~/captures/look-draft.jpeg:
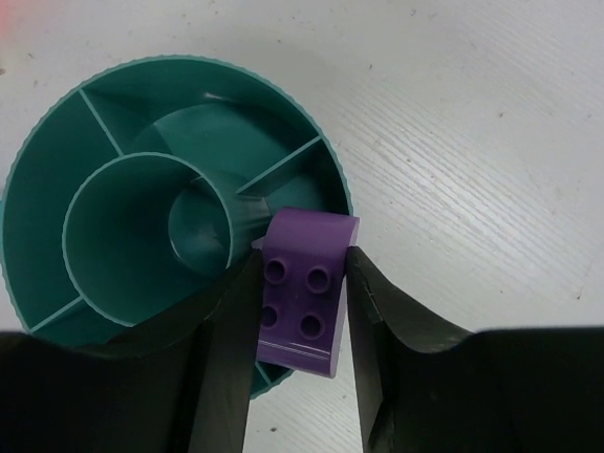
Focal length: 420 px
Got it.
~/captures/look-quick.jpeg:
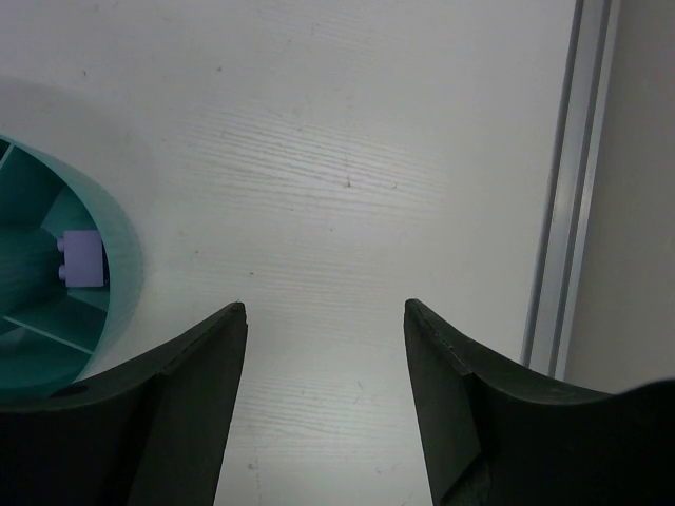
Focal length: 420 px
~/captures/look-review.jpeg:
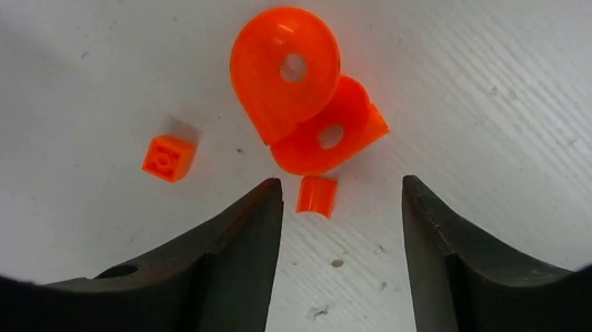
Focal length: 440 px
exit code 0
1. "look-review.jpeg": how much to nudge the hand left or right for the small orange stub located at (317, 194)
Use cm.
1.3 cm left.
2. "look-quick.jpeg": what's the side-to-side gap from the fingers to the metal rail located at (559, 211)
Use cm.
20.5 cm right.
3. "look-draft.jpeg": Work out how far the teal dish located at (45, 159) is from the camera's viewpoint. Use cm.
18.7 cm.
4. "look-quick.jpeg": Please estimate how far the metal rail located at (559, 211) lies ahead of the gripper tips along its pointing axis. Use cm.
18.9 cm.
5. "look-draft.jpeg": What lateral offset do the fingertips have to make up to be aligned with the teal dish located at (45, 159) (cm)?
12.0 cm left.
